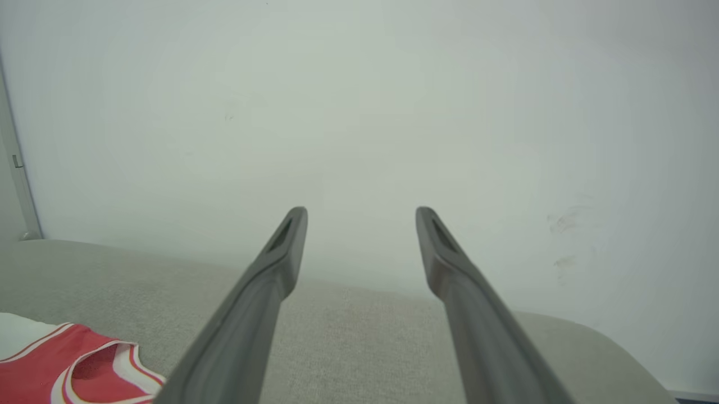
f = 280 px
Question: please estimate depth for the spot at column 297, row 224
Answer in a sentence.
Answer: In this image, the depth of the spot at column 297, row 224 is roughly 9.8 cm.

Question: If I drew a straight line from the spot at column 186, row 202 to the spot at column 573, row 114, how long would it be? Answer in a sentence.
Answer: A string stretched from the spot at column 186, row 202 to the spot at column 573, row 114 would measure 86.1 cm.

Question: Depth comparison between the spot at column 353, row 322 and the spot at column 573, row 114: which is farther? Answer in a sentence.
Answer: When the spot at column 353, row 322 and the spot at column 573, row 114 are compared by camera distance, the farther is the spot at column 573, row 114.

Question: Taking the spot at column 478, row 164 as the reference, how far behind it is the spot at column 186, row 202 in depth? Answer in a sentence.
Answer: The spot at column 186, row 202 is more remote from the camera than the spot at column 478, row 164 by 12.0 cm.

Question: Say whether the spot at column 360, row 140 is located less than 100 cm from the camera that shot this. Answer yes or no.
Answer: yes

